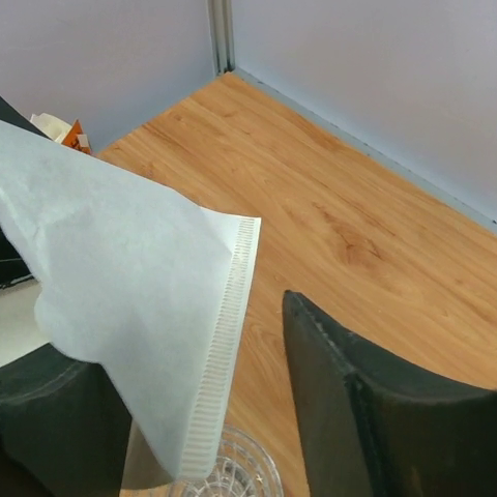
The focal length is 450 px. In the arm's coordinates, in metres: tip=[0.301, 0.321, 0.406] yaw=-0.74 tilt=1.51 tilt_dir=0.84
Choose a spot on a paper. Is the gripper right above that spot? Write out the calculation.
Paper: pixel (139, 259)
Spot straight below the gripper: (200, 299)
Offset right in the picture ≈ -0.016 m
Offset up in the picture ≈ 0.001 m
Picture right, in the arm's axes = (cos(yaw), sin(yaw)) = (cos(-0.74), sin(-0.74)) = (0.738, -0.674)
Picture up, in the arm's axes = (-sin(yaw), cos(yaw)) = (0.674, 0.738)
Move = offset right × picture right + offset up × picture up = -0.016 × (0.738, -0.674) + 0.001 × (0.674, 0.738) = (-0.011, 0.012) m
New position = tip + move = (0.301, 0.321) + (-0.011, 0.012) = (0.290, 0.333) m
Distance to move = √((-0.011)² + 0.012²) = 0.016 m
Lined up (within 0.02 m)? 0.016 < 0.02, so yes
